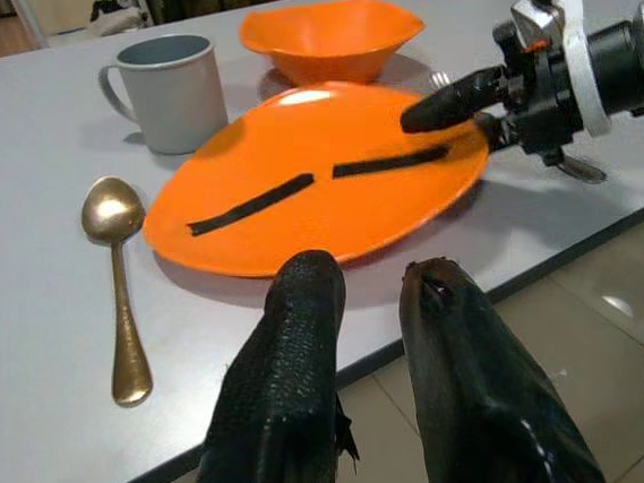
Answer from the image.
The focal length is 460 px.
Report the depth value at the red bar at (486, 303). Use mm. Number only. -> no red bar in view
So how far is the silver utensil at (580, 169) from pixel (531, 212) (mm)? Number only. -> 63
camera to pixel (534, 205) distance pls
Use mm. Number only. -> 310
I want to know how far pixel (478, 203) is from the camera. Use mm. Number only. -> 318
